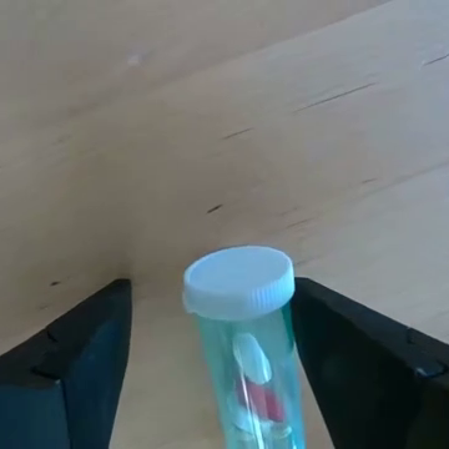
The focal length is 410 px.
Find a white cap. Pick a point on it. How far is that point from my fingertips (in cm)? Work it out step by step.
Where the fingertips would meet: pixel (208, 299), depth ≈ 11.0 cm
White cap: pixel (240, 278), depth ≈ 9.6 cm
Ahead = object depth − fingertip depth = 9.6 − 11.0 = -1.4 cm
Right of the fingertips ≈ 0.6 cm
Down from the fingertips ≈ -0.7 cm
Distance = √(ahead² + right² + down²) = √((-1.4)² + 0.6² + (-0.7)²) = 1.7 cm
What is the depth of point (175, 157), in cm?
10.2
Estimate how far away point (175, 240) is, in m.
0.108
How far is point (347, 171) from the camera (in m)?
0.110
